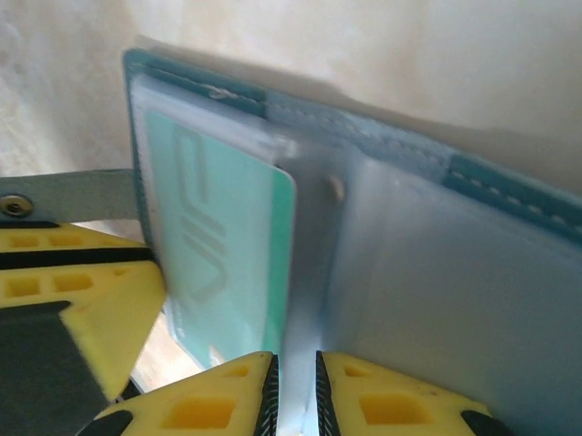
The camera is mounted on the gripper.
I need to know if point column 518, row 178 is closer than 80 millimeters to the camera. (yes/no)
Yes
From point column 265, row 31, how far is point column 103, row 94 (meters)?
0.085 meters
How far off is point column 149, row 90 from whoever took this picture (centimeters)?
10.0 centimeters
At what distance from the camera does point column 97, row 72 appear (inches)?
5.4 inches
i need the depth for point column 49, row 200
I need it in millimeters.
136 millimeters
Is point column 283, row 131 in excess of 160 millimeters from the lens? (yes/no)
No
